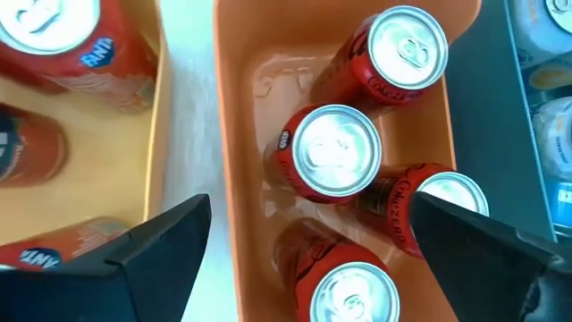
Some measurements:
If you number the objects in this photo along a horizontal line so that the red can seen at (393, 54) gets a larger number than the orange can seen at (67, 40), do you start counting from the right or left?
left
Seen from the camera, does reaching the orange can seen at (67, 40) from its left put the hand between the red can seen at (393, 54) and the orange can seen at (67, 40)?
no
